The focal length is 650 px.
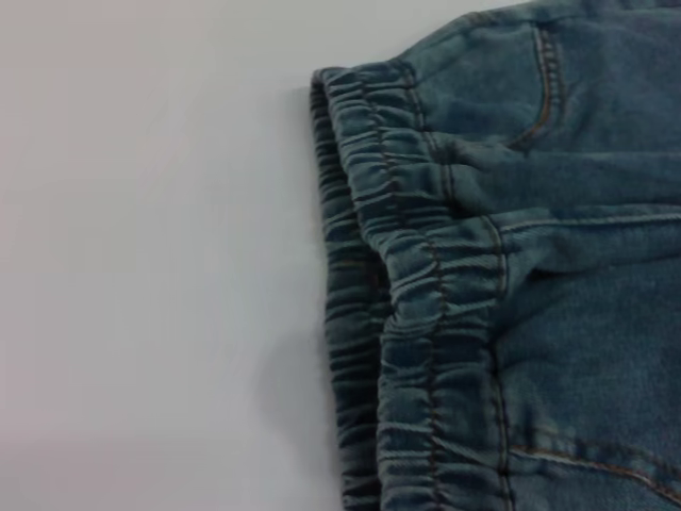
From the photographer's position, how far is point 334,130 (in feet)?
1.08

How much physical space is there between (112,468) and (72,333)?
0.208 ft

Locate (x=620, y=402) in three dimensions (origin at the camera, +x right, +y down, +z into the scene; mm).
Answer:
(110, 55, 250)

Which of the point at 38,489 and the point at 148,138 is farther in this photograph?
the point at 148,138

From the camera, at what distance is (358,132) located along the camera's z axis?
325 millimetres

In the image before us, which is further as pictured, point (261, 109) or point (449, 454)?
point (261, 109)

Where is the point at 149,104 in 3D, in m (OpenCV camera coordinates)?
(-0.100, -0.084, 0.354)

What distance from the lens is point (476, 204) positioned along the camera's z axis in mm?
301

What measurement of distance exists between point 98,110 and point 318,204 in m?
0.14

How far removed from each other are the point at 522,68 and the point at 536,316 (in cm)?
17.0

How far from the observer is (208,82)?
0.36 meters

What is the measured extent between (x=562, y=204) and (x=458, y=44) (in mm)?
124

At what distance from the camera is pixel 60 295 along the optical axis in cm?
29.4

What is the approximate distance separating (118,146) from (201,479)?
179 millimetres

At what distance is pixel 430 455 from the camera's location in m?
0.23

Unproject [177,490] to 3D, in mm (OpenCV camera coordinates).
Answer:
(-60, 89, 251)

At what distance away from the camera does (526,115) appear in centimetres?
35.0

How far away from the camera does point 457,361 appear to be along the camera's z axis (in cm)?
24.6

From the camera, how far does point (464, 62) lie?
0.36 metres

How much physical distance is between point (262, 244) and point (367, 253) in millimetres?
51

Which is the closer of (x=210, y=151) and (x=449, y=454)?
(x=449, y=454)
